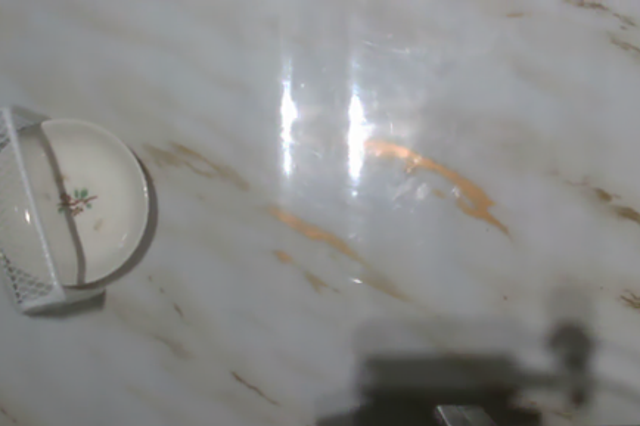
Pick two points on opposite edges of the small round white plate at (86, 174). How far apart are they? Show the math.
Real size ≈ 9.8 cm
Opposite edges: (67, 120), (116, 272)
Size in the image = √((116 − 67)² + (272 − 120)²) = 160 px
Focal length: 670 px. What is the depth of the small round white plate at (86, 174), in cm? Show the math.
Distance from the camera = focal length × real size / size in the image = 670 × 9.8 / 160 = 41.0 cm
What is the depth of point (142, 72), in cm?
42.7
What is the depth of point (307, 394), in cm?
43.6
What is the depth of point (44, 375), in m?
0.44
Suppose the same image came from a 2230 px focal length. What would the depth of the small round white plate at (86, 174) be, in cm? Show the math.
Distance from the camera = focal length × real size / size in the image = 2230 × 9.8 / 160 = 136.6 cm
